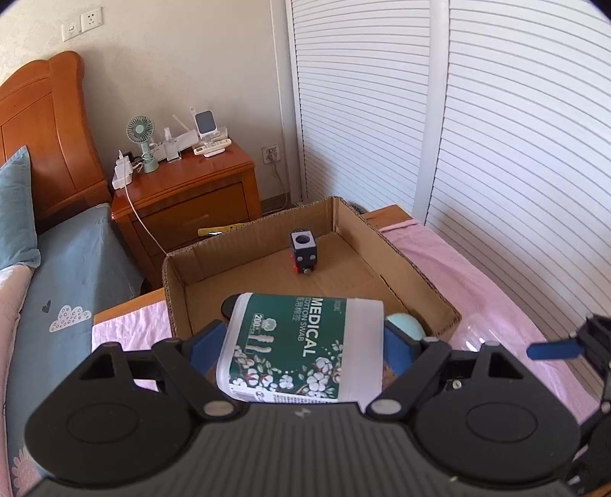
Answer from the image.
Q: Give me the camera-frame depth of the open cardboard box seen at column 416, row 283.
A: It's about 11.2 in away.
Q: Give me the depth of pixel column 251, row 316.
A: It's about 5.5 in away.
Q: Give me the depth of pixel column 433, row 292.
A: It's about 10.2 in away.
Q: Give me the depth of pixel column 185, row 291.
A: It's about 14.3 in away.
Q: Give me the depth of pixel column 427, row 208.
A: It's about 26.0 in away.
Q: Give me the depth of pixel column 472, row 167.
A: It's about 19.2 in away.
